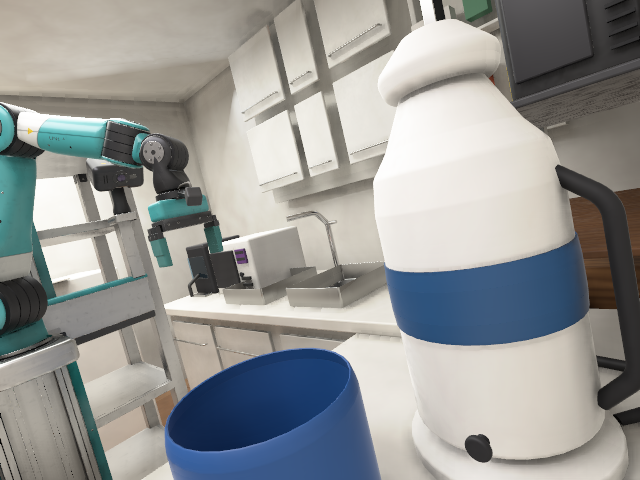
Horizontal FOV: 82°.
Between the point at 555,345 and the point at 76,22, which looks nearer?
the point at 555,345

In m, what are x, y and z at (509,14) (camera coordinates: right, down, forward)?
(0.485, -0.577, 0.941)

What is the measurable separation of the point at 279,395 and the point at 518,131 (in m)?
0.58

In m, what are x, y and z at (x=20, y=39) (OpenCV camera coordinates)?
(-1.787, -1.196, 2.195)

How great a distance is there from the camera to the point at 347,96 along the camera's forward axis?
216.2cm

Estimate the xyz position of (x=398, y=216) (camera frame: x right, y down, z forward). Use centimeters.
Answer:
(11.9, -3.5, 55.6)

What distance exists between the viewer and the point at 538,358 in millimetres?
503

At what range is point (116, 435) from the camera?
2282 millimetres

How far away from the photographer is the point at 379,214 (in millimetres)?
608

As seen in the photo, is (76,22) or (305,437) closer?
(305,437)

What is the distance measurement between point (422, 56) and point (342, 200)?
2.18 meters

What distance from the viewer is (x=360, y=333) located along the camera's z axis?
4.331 ft

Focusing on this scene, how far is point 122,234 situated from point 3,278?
11.98 inches

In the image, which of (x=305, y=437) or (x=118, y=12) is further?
(x=118, y=12)

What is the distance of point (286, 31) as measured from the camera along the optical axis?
2.36 metres

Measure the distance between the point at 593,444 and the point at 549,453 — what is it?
0.09m

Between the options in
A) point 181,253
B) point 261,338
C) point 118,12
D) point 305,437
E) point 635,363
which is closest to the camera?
point 305,437

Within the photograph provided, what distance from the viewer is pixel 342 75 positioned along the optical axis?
2323 mm

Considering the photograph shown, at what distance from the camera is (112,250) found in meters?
3.23

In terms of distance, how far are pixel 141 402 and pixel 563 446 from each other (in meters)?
1.03

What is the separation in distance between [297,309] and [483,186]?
127.3cm

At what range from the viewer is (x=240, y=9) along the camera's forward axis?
95.25 inches

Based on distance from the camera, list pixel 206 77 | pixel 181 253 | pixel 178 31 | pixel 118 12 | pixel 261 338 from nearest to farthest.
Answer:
pixel 261 338 < pixel 118 12 < pixel 178 31 < pixel 206 77 < pixel 181 253
